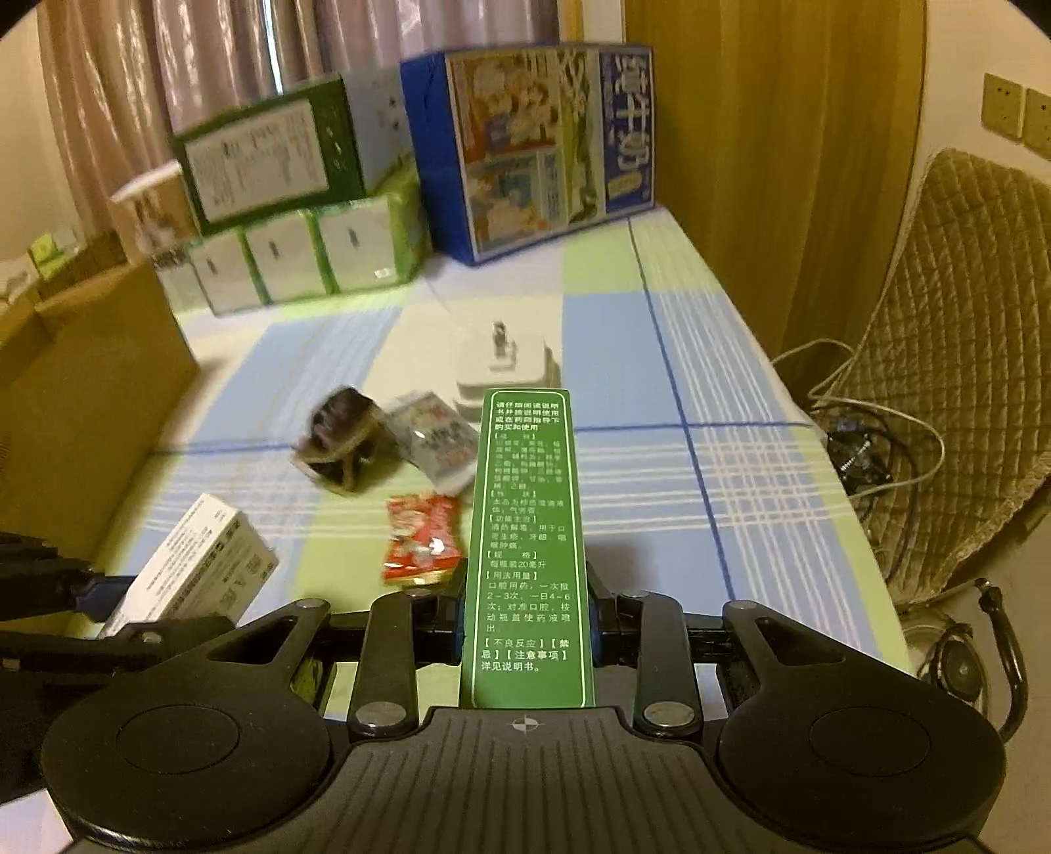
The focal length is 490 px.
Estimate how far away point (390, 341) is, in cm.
39.5
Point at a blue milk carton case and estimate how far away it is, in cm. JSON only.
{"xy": [546, 145], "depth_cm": 43.3}
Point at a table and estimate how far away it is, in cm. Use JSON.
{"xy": [657, 368], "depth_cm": 34.1}
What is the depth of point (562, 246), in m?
0.501
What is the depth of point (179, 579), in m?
0.145
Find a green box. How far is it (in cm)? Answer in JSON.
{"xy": [529, 539], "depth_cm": 11.7}
